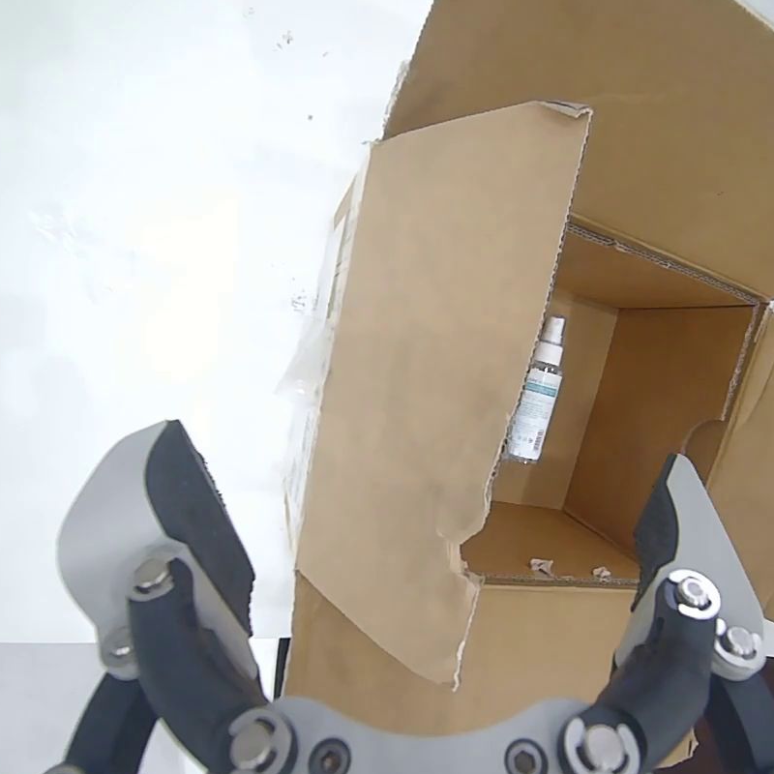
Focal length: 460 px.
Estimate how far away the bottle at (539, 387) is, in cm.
43.0
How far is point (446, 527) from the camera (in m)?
0.181
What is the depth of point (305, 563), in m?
0.256
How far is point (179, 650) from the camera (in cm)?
7.3
